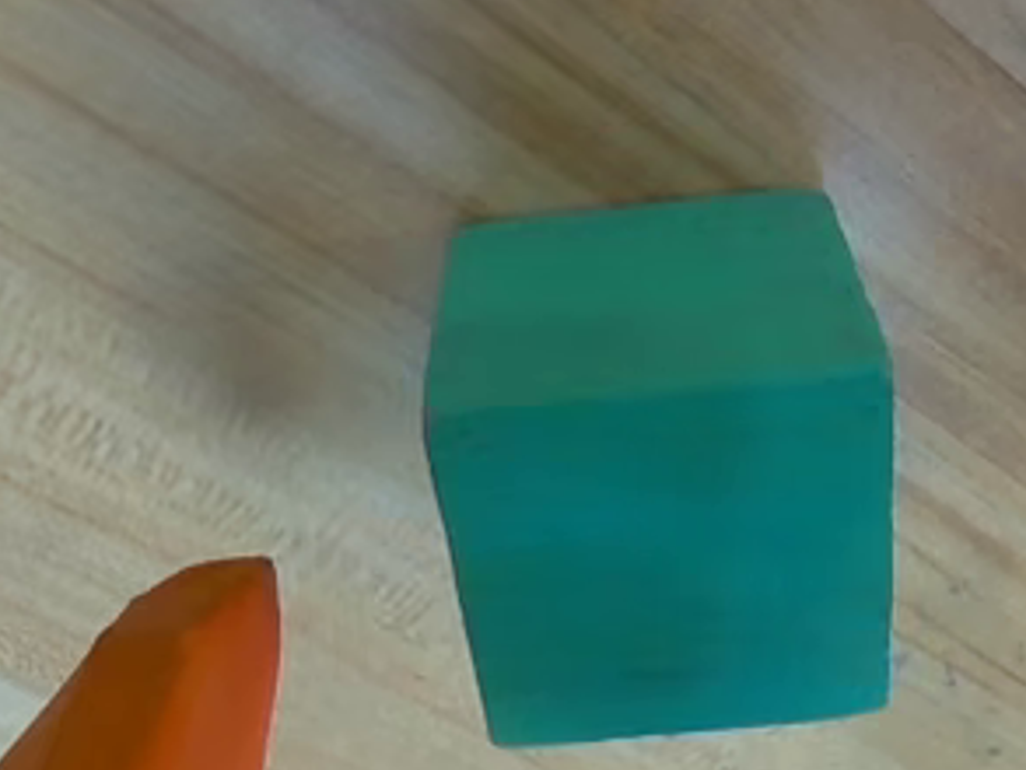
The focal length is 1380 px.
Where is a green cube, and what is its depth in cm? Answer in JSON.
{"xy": [660, 460], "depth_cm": 11.9}
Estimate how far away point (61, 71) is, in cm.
13.9
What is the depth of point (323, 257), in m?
0.151
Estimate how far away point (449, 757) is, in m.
0.197
